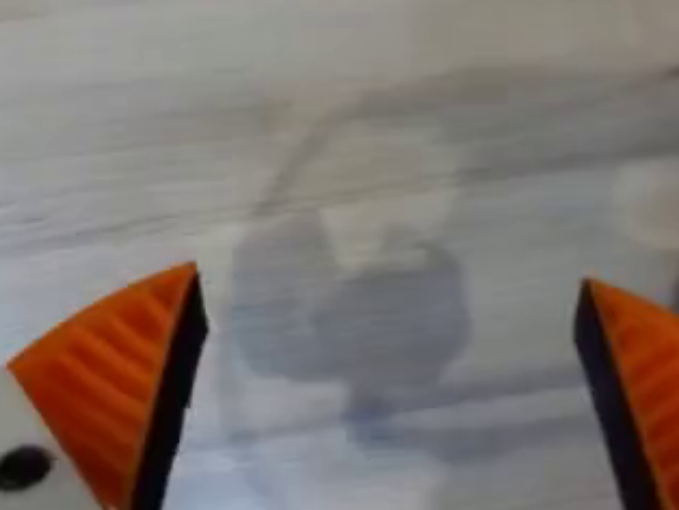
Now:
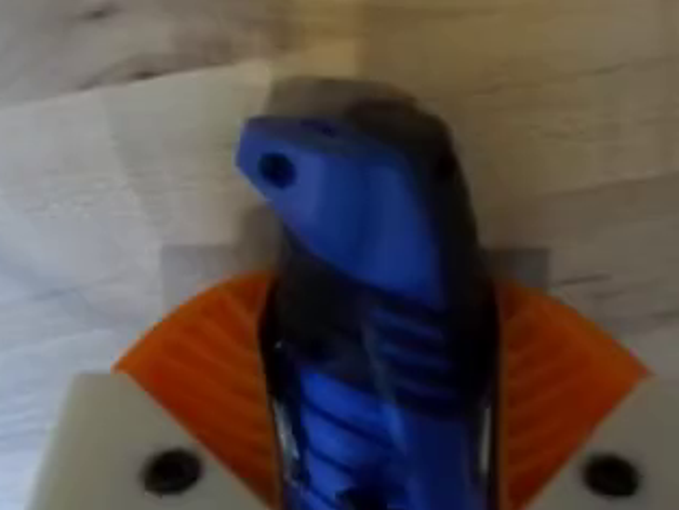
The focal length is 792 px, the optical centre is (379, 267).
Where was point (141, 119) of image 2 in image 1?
out of view
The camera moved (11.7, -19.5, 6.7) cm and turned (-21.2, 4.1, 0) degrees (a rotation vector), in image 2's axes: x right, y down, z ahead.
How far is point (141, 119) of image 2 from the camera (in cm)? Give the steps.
In image 1: out of view, so can't triangulate
Depth: about 17.8 cm
